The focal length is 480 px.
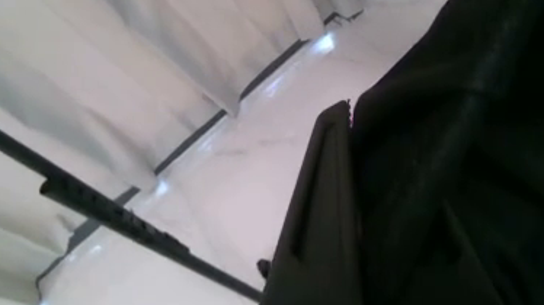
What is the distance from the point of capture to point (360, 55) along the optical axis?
1.580 meters

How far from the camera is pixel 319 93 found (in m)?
1.586

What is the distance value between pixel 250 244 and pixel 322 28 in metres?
0.793

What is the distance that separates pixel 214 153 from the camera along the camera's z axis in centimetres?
168.8

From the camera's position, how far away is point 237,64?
5.587ft

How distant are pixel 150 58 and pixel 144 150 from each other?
1.123 ft

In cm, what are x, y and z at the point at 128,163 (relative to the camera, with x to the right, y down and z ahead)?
(-47.7, 3.5, 165.5)

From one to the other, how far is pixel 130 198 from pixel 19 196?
340 millimetres

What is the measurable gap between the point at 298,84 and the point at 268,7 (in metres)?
0.288

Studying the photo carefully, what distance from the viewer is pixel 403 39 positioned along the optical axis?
1.512 metres

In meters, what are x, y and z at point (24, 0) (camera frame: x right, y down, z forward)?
(-0.639, -0.396, 1.269)

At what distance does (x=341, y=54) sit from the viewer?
64.11 inches

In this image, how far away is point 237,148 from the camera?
163.8cm

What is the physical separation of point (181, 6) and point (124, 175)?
1.956 feet

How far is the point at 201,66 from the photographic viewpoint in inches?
63.57

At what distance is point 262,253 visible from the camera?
1.364m

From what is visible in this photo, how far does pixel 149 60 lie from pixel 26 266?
0.841m

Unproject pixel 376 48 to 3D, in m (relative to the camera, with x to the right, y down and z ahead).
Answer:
(0.353, -0.351, 1.564)
